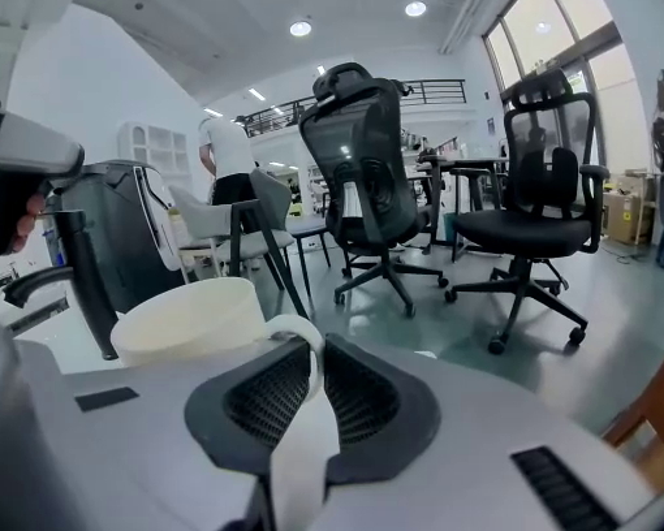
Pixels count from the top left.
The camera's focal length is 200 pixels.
Depth to the spot at 275,87, please. Give it in meters. 4.48
The spot at 253,89 — depth (meters)? 4.38
I want to know how far the spot at 156,277 is from the camera. Give it in meters. 0.98
I'd like the distance from the camera to the spot at 151,189. Give it in meters. 0.95
how far between the spot at 451,146 and the spot at 305,188
Give it in meters. 4.46
Give me the direct distance from the spot at 275,87 to the spot at 479,271. Give it in meters. 6.93
Checking: how far is the spot at 305,188 from my camera right now (meters)? 5.52
